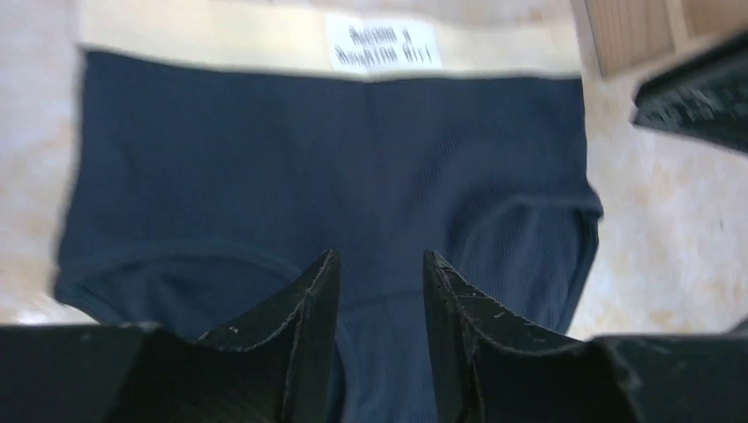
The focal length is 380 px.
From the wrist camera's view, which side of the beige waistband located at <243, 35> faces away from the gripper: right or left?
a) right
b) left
b) left

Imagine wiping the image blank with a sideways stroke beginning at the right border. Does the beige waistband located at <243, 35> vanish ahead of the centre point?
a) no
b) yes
a) no

